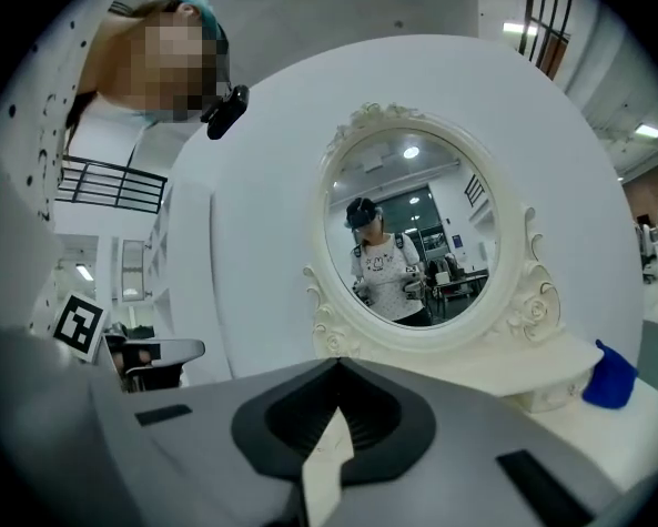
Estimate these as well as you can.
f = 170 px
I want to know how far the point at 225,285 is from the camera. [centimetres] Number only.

79.8

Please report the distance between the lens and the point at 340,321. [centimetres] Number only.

43.3

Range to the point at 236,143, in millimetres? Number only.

868

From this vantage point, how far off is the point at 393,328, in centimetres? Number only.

37.2

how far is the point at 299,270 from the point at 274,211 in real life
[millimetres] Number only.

264

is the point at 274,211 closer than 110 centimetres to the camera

yes

